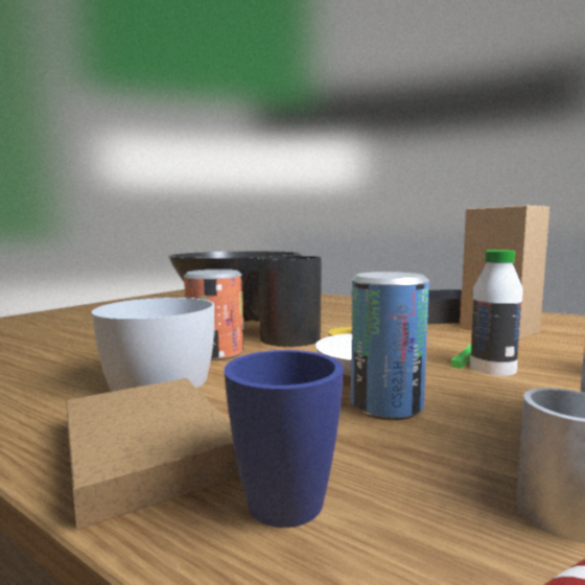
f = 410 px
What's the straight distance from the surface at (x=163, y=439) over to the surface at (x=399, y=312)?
20.0 cm
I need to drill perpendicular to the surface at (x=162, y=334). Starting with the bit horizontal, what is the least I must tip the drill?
3°
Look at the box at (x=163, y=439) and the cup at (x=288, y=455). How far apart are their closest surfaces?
1.0 cm
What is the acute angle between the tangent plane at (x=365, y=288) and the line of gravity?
1°
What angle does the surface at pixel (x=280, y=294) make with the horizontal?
89°
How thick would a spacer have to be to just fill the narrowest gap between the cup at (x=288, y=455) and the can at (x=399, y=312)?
9.6 cm
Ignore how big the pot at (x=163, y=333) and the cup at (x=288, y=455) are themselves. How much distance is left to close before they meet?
15.5 cm
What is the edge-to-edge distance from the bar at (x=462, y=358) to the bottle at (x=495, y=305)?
0.4 cm
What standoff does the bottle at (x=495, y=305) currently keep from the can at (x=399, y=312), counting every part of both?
12.2 cm
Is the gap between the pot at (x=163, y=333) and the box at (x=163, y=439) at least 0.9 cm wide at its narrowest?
yes
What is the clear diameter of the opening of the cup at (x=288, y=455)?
5.9 cm
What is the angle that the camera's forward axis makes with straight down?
82°
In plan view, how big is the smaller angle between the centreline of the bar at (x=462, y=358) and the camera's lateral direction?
52°
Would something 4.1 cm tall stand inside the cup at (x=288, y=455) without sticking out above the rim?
yes
